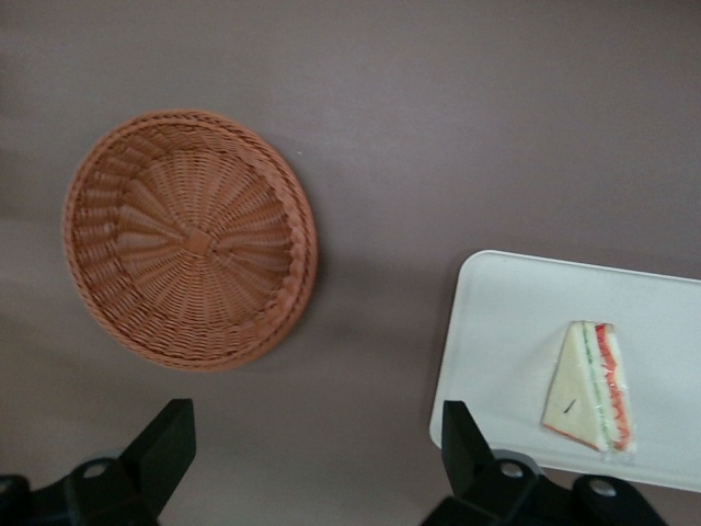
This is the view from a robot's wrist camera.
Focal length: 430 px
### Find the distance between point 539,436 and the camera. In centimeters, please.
54.2

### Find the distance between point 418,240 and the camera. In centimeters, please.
50.5

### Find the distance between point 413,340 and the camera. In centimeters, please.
52.9

